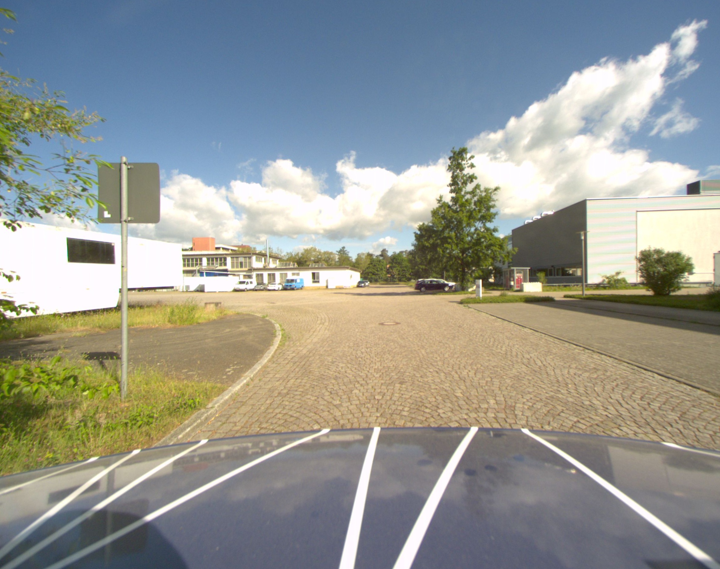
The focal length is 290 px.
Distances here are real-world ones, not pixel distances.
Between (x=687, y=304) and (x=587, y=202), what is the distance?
19.4 m

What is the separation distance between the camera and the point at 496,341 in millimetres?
7074

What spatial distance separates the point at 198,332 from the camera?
9923 millimetres

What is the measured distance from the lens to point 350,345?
7557 millimetres

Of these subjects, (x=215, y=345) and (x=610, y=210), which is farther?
(x=610, y=210)

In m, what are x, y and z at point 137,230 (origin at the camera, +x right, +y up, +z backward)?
(-2.65, 0.65, -3.64)

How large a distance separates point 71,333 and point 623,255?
38090 millimetres

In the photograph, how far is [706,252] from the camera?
81.6ft

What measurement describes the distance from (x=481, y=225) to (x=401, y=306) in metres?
14.1

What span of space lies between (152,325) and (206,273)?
149 ft

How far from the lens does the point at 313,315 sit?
14454mm

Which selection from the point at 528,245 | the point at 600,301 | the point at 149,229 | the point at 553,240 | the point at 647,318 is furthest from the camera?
the point at 528,245

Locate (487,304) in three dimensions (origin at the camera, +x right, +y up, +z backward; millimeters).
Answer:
(7230, -1118, -15746)

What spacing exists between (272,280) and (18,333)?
56497 millimetres

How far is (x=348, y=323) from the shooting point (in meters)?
11.5

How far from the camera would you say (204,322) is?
37.9 ft

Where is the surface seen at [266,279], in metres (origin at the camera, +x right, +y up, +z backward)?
(-18.07, 0.86, -57.76)

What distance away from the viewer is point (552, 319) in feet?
32.1

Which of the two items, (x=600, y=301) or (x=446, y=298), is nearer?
(x=600, y=301)

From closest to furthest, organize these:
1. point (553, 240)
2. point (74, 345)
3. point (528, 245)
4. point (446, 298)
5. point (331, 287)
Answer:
point (74, 345)
point (446, 298)
point (553, 240)
point (528, 245)
point (331, 287)

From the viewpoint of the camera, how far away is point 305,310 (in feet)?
57.7

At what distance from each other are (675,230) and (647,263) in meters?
17.0

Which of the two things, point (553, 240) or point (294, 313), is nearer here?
point (294, 313)
